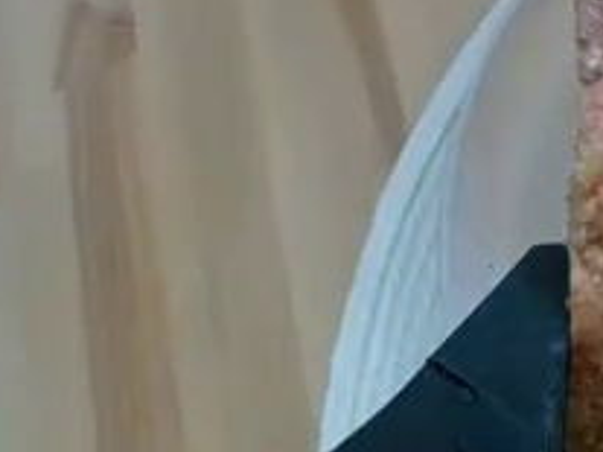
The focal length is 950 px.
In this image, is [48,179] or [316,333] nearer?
[316,333]

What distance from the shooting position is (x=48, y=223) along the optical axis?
0.342 meters

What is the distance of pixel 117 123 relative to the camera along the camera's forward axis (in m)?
0.328

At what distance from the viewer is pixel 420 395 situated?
73 mm

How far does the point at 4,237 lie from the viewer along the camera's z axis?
354 millimetres

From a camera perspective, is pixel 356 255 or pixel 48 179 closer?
pixel 356 255

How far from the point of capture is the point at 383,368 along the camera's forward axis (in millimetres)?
251

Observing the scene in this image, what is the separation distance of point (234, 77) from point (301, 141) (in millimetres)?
35

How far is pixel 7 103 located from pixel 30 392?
0.331ft

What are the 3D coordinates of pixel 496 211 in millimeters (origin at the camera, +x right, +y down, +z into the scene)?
(47, -3, 228)

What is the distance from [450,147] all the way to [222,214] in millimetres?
81

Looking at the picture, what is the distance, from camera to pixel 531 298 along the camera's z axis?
88 mm

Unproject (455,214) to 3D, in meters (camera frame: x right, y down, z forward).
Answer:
(0.038, -0.003, 0.231)

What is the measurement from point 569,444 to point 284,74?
0.216 meters

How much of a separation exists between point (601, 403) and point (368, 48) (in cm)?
19.9

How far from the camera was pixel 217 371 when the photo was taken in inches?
11.35

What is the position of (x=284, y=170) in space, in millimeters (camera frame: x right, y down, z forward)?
(-4, -16, 283)

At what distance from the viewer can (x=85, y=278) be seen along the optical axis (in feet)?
1.071

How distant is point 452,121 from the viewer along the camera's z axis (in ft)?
0.811

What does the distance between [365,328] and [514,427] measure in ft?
0.624

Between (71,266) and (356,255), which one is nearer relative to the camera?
(356,255)
